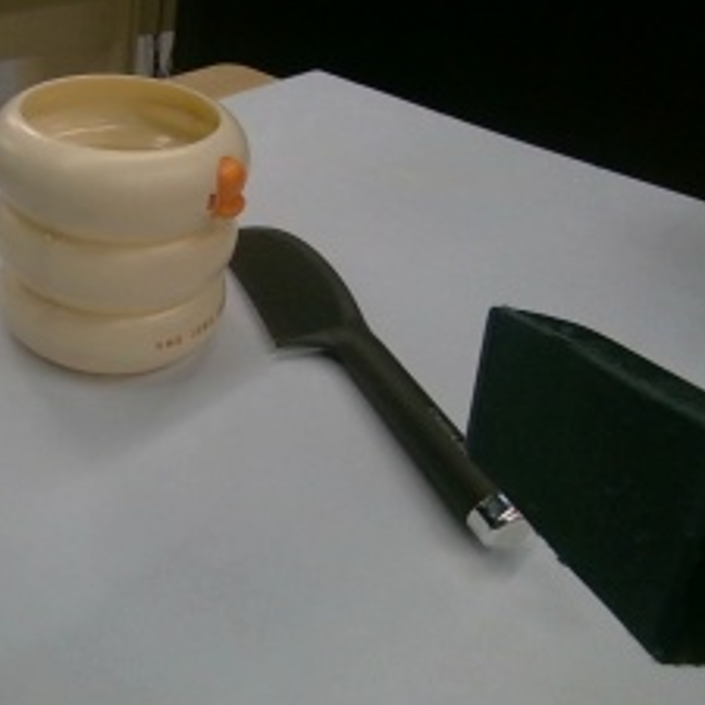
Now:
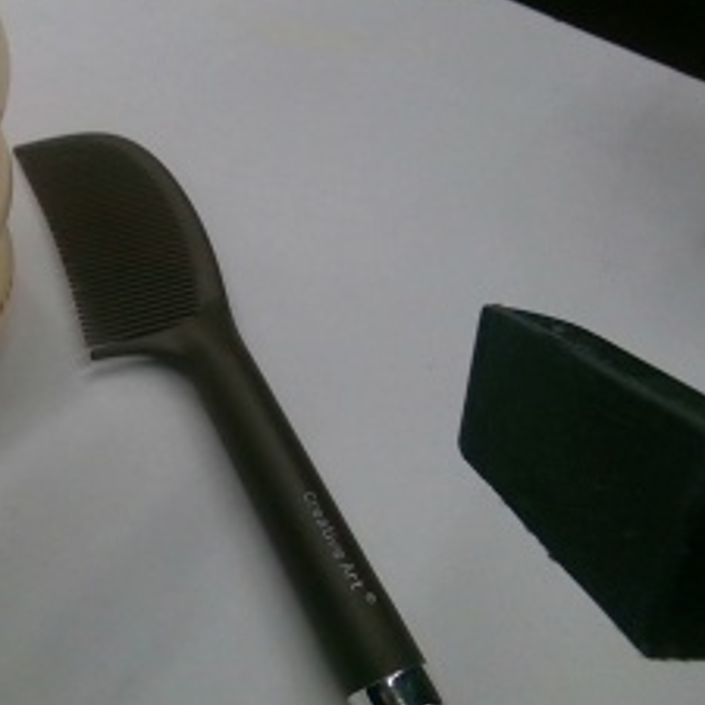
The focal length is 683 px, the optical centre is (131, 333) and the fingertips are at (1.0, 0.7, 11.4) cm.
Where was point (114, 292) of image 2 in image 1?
[286, 311]
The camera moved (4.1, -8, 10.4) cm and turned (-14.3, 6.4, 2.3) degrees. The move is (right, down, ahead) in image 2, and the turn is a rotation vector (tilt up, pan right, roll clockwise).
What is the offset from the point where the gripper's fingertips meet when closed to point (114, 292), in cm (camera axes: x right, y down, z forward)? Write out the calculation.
Same point in image 1: (286, 311)
Lens distortion: small
Corrected for the turn = (286, 311) rotated by (14.3, -6.4, -2.3) degrees = (207, 132)
Parallax in y = 132 - 292 = -160 px
Pixels from centre = 132 - 333 = -201 px
Depth = (focal length * move down - pixels from centre * move ahead) / parallax = (683 * (-8) - (-201) * 10.4) / (-160) = (-5464 - (-2090.4)) / (-160) = -3373.6 / (-160) = 21.1 cm
Right of the camera = (x - centre x) * depth / focal length = (114 - 131) * 21.1 / 683 = -0.5 cm
Down from the camera = (y - centre y) * depth / focal length = (292 - 333) * 21.1 / 683 = -1.3 cm
From the fingertips = (right, down, depth) - fingertips = (-0.5, -1.3, 21.1) - (1.0, 0.7, 11.4) = (-1.5, -2.0, 9.7) cm
Between the fingers? no
